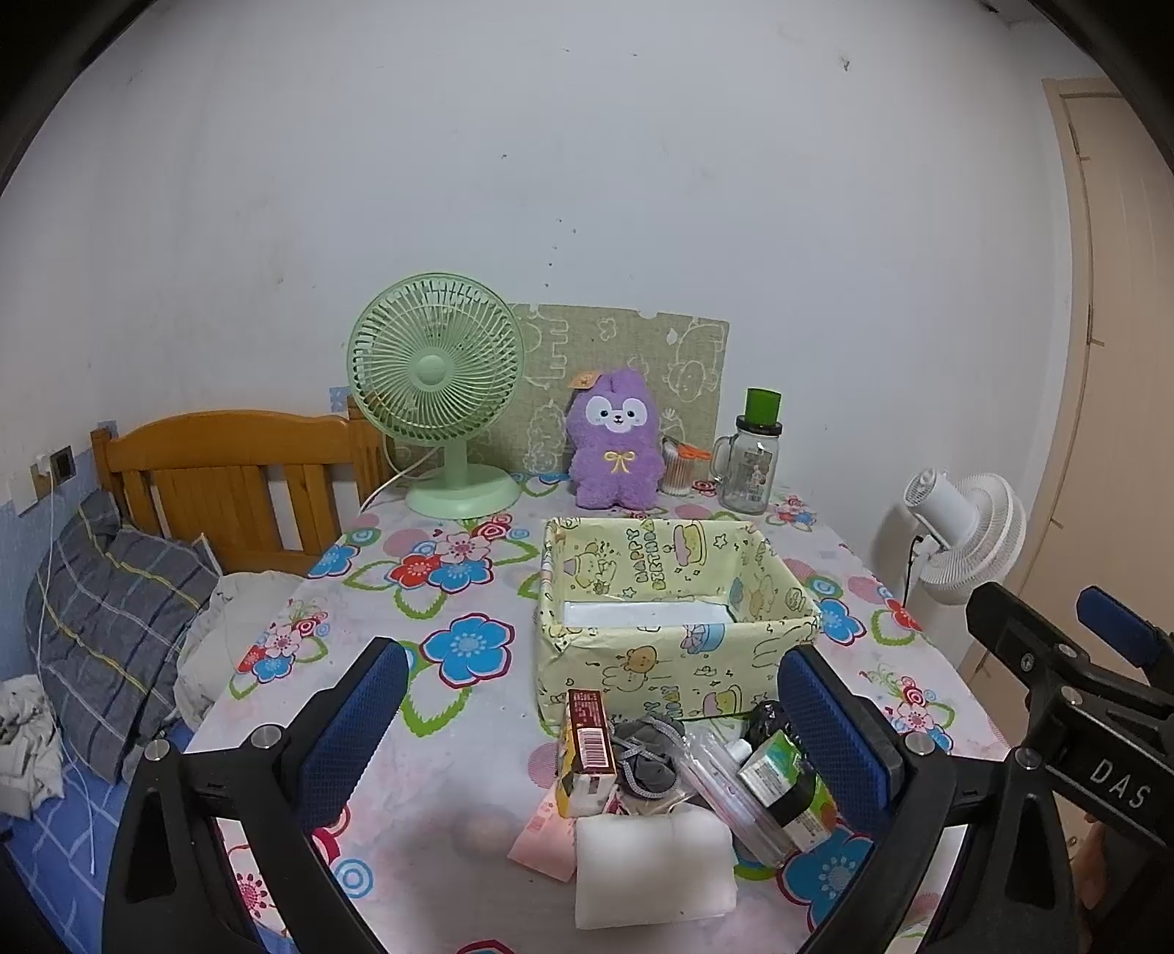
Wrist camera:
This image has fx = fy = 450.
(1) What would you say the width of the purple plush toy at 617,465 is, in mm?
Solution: 125 mm
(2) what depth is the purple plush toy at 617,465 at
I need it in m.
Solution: 0.629 m
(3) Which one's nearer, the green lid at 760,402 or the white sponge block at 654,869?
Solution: The white sponge block
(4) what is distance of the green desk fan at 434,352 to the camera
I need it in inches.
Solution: 18.0 in
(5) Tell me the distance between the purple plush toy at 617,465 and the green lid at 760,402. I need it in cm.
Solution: 22.7 cm
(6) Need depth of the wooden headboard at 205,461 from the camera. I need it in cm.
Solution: 67.6 cm
